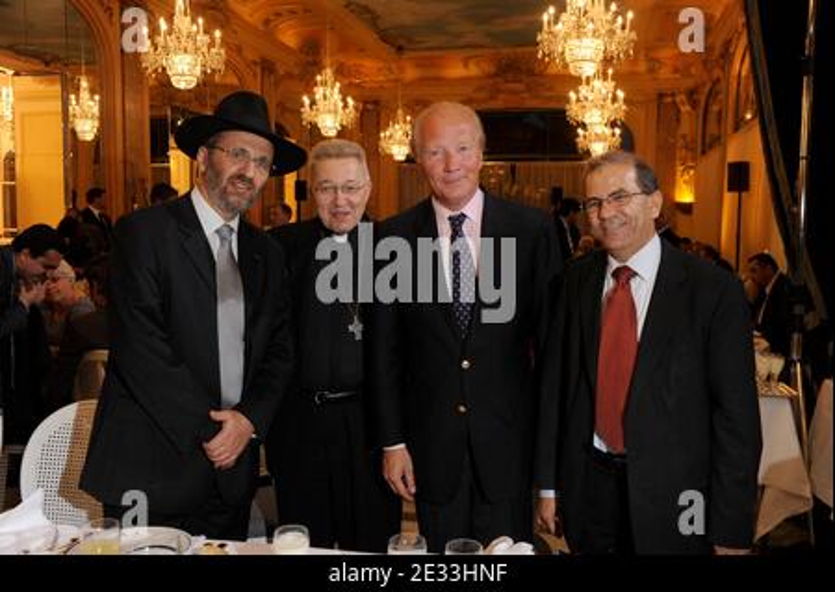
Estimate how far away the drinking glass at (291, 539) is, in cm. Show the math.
Edges: (272, 539), (310, 539)
True span ≈ 8.4 cm
Apparent span = 310 - 272 = 38 px
Focal length ≈ 750 px
Depth = focal length × true span / apparent span = 750 × 8.4 / 38 = 165.8 cm
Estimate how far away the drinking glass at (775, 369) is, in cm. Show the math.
Edges: (777, 354), (774, 384)
True span ≈ 16.2 cm
Apparent span = √((777 - 774)² + (384 - 354)²) = 30 px
Depth = focal length × true span / apparent span = 750 × 16.2 / 30 = 405.0 cm
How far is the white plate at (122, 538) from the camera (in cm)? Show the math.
Edges: (77, 541), (192, 540)
True span ≈ 25.0 cm
Apparent span = √((192 - 77)² + (541 - 540)²) = 115 px
Depth = focal length × true span / apparent span = 750 × 25.0 / 115 = 163.0 cm
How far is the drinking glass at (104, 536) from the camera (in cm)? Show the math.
Edges: (78, 544), (119, 544)
True span ≈ 8.8 cm
Apparent span = 119 - 78 = 41 px
Depth = focal length × true span / apparent span = 750 × 8.8 / 41 = 161.0 cm
